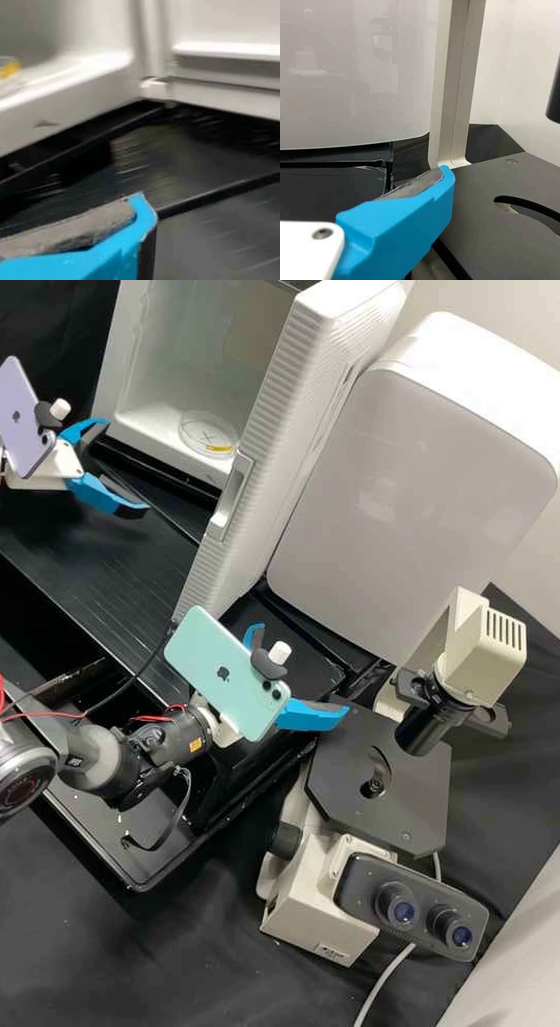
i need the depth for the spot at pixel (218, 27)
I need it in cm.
30.8 cm

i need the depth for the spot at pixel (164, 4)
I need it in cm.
33.9 cm

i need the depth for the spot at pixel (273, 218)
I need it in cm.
25.8 cm

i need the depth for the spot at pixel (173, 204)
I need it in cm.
28.4 cm

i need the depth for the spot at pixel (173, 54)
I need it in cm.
35.0 cm

